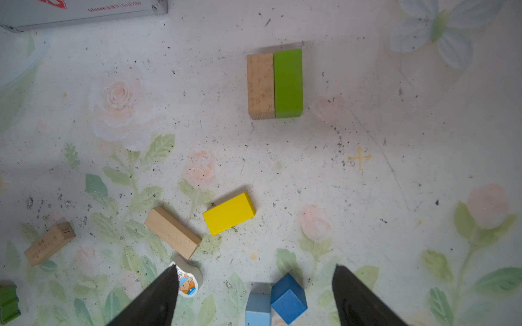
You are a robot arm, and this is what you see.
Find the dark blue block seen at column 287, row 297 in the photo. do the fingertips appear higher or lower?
higher

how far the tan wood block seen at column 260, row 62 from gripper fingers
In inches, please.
7.5

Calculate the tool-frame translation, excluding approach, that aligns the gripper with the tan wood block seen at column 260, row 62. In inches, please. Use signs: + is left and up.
-0.3, 3.8

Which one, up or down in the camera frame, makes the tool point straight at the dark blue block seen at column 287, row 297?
down

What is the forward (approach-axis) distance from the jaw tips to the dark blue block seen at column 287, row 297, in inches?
2.4

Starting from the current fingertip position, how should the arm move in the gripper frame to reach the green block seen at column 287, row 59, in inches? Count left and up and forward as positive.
-1.4, 4.0, 6.3

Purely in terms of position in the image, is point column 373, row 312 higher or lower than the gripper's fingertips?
lower

